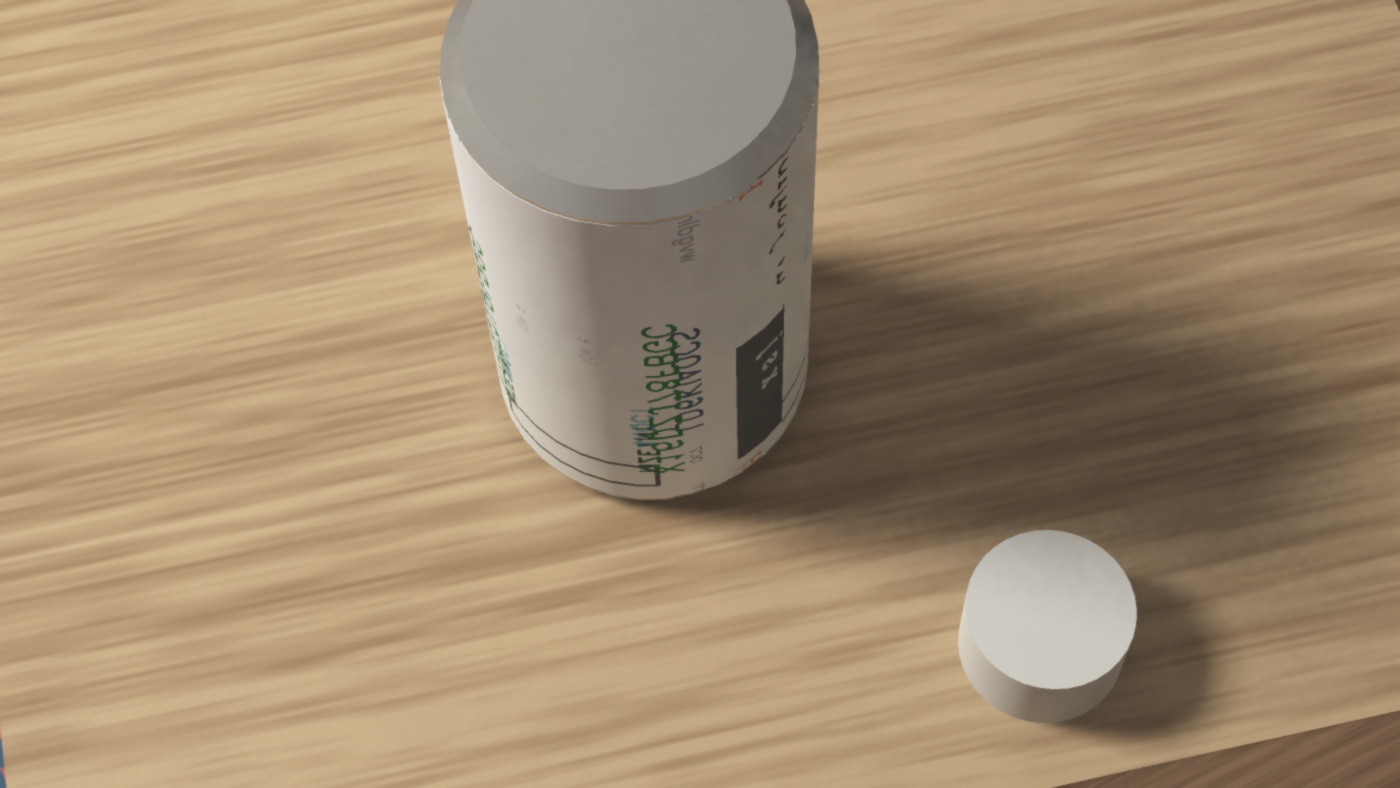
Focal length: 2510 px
Operator: distance camera the can at x=640, y=226
Tell me briefly.
Robot: Maybe 42.3 centimeters.
Operator: Estimate the camera's range to the cylinder at x=1046, y=626. Tell me briefly.
Robot: It's 49.2 centimeters away.
Operator: I'm about to grab the cylinder at x=1046, y=626. How wide is it? Tell me briefly.
Robot: 3.3 centimeters wide.
